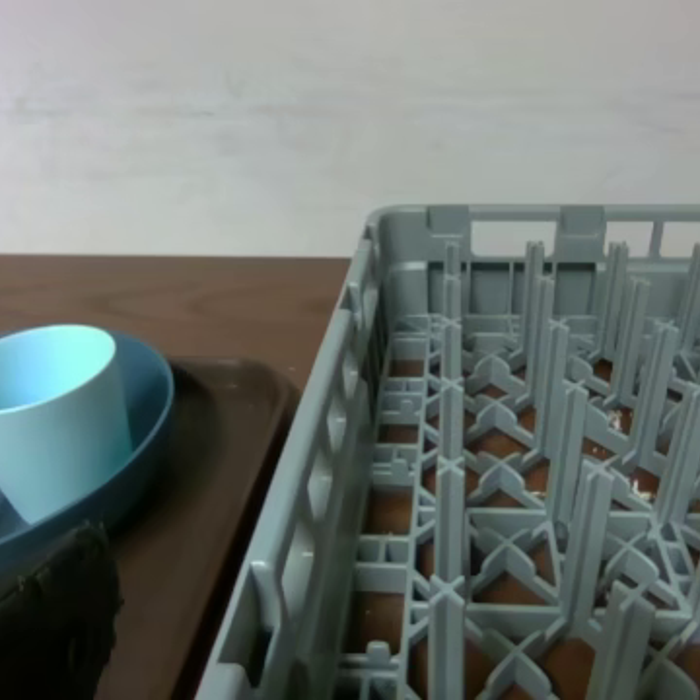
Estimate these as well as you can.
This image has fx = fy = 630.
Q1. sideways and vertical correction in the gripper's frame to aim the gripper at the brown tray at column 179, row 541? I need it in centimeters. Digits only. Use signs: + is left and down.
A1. (12.0, 15.1)

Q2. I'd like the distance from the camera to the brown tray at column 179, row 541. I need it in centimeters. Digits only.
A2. 31.9

